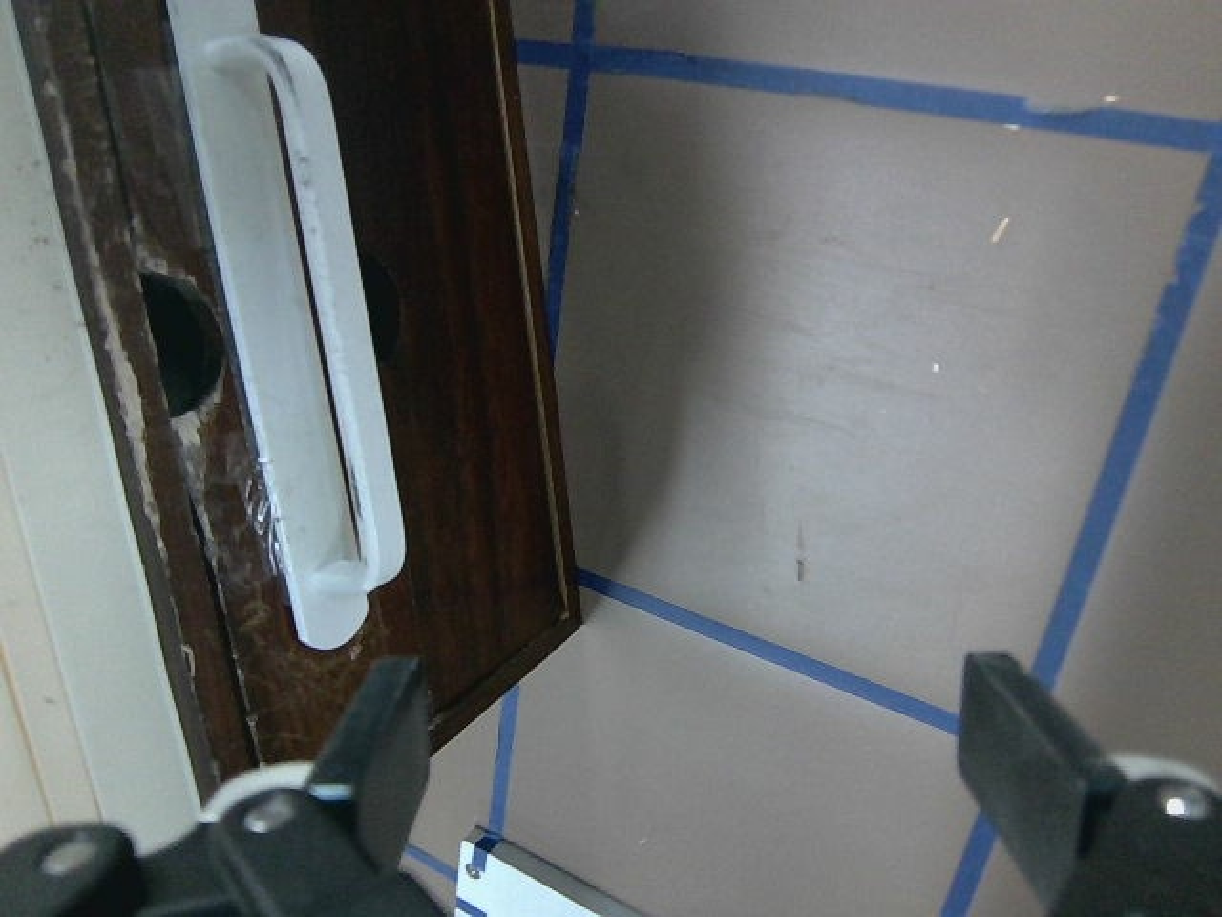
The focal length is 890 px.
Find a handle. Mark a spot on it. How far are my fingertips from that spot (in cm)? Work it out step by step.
Where the fingertips would meet: pixel (690, 672), depth ≈ 15.9 cm
Handle: pixel (333, 488), depth ≈ 28.7 cm
Forward = object depth - fingertip depth = 28.7 - 15.9 = 12.8 cm
Right of the fingertips ≈ -10.5 cm
Down from the fingertips ≈ -2.8 cm
Distance = sqrt(forward^2 + right^2 + down^2) = sqrt(12.8^2 + (-10.5)^2 + (-2.8)^2) = 16.8 cm
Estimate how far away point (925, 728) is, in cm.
38.1
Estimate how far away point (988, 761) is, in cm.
13.3
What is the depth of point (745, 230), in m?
0.36
